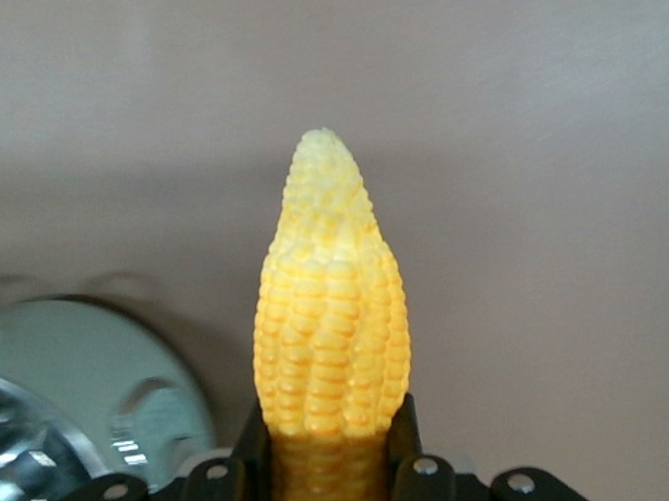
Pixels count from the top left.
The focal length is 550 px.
Compute the depth of the corn at (333, 332) in camera coordinates.
A: 13 cm
B: 24 cm
=> A
Compute the depth of the surface at (407, 178) in camera coordinates.
A: 21 cm
B: 75 cm
C: 40 cm
=> C
Compute the depth of the surface at (144, 420) in camera coordinates.
A: 39 cm
B: 21 cm
=> A
